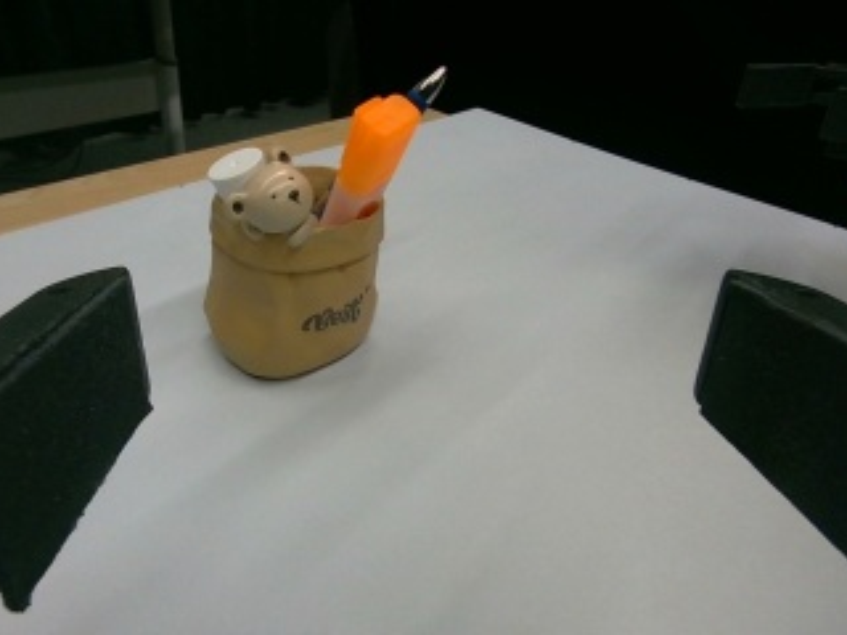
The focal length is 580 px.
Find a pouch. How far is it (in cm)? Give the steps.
Location: (295, 302)
Edges: (213, 262), (377, 265)
Size in the image = √((377 - 213)² + (265 - 262)²) = 164 px
Real size ≈ 7.4 cm
Distance = focal length · real size / size in the image = 580 · 7.4 / 164 = 26.2 cm
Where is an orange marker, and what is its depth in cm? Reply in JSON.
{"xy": [371, 152], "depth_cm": 21.5}
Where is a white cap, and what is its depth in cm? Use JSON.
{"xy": [239, 168], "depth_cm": 23.4}
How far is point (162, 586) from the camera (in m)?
0.188
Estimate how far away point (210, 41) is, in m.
2.274
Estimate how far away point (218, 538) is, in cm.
20.4
